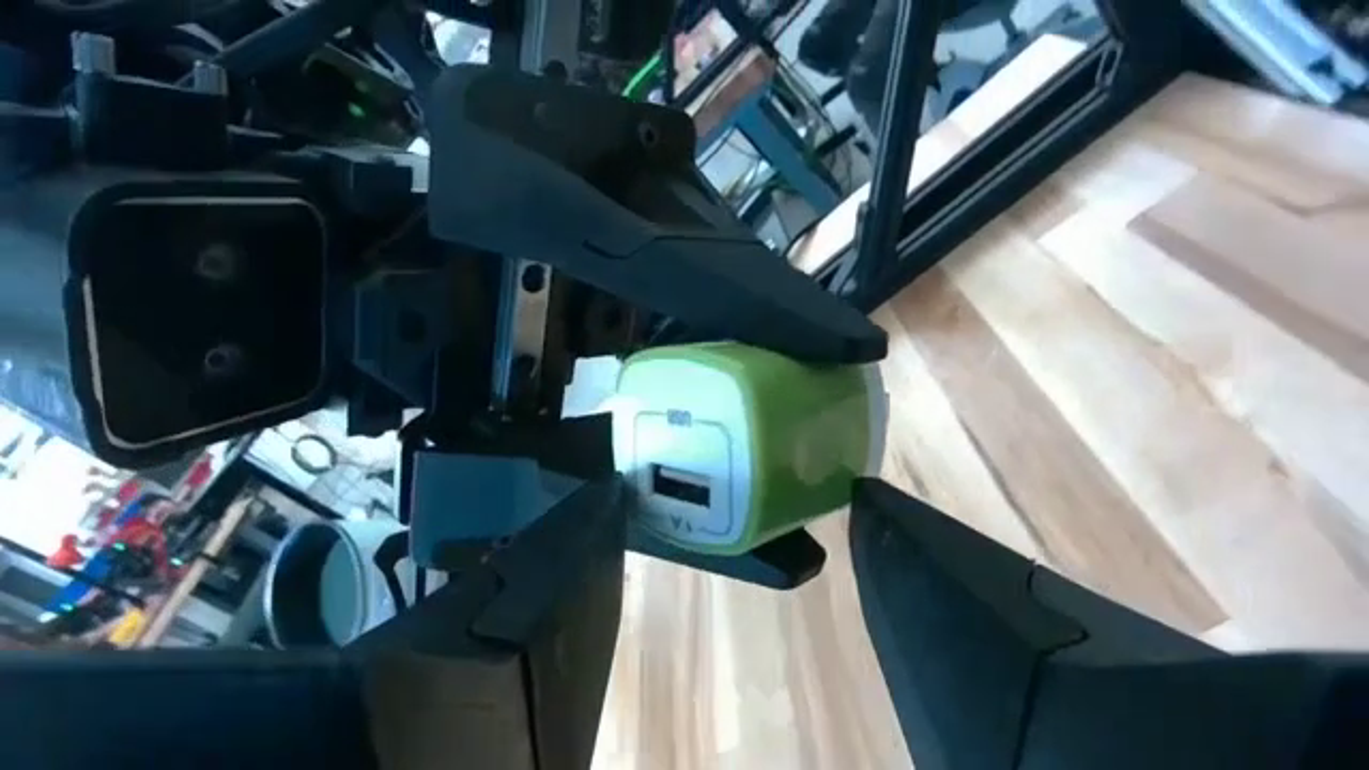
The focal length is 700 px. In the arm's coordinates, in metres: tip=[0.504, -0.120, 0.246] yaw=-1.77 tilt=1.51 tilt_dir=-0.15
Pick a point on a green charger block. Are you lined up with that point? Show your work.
Green charger block: pixel (749, 428)
Spot straight below the gripper: (752, 511)
Error right in the image ≈ 0.011 m
Error up in the image ≈ -0.011 m, after correcting for the viewing angle (in raw pixels, the point is above the landing spot)
Image right, in the arm's axes = (cos(yaw), sin(yaw)) = (cos(-1.77), sin(-1.77)) = (-0.198, -0.980)
Image up, in the arm's axes = (-sin(yaw), cos(yaw)) = (0.980, -0.198)
Move = error right × image right + error up × image up = 0.011 × (-0.198, -0.980) + (-0.011) × (0.980, -0.198) = (-0.013, -0.009) m
Goal = tip + move = (0.504, -0.120) + (-0.013, -0.009) = (0.491, -0.129) m
Length of the move = √((-0.013)² + (-0.009)²) = 0.016 m
Lined up (within 0.02 m)? 0.016 < 0.02, so yes
